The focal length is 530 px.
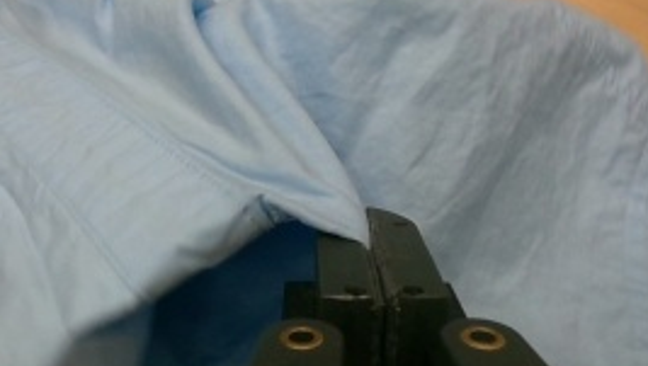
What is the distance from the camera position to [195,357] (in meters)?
0.16

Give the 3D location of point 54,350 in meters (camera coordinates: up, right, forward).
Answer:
(-0.031, -0.049, 0.094)

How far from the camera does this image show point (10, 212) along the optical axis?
0.11 metres

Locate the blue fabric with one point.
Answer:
(168, 134)

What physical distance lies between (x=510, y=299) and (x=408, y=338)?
0.316ft

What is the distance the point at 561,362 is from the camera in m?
0.14

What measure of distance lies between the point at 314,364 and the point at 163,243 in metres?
0.05

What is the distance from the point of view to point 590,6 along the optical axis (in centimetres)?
28.5

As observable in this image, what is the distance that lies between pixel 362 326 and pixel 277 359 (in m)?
0.02

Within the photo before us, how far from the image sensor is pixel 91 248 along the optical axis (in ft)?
0.34

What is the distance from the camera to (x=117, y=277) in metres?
0.10

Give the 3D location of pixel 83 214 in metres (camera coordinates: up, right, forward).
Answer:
(-0.007, -0.050, 0.108)

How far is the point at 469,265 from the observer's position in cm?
16.4

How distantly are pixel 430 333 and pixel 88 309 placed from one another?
0.06 meters

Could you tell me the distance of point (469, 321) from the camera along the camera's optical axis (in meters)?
0.07
